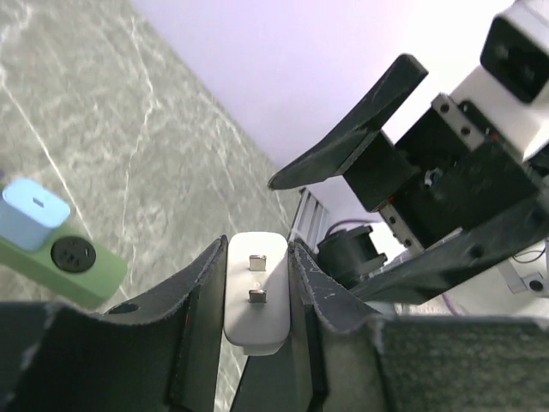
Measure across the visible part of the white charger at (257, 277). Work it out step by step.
Physical size ≈ 4.8 cm
Edge pixels: (257, 232), (257, 355)
Size in pixels = 355 − 232 = 123 px
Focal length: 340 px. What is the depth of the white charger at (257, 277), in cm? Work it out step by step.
Distance from the camera = focal length × physical size ÷ size in pixels = 340 × 4.8 ÷ 123 = 13.3 cm
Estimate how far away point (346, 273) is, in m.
0.46
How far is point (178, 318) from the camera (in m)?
0.07
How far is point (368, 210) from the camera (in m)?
0.26
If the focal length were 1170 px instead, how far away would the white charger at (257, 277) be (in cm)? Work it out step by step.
Distance from the camera = focal length × physical size ÷ size in pixels = 1170 × 4.8 ÷ 123 = 45.7 cm
